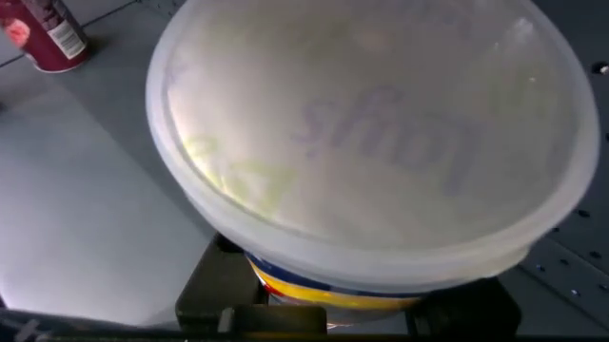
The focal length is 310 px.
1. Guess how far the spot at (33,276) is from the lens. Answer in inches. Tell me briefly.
Its depth is about 9.5 in.
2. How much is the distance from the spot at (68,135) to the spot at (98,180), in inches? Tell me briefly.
About 2.9 in apart.
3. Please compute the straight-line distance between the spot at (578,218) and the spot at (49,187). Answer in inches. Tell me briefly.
That's roughly 16.0 in.
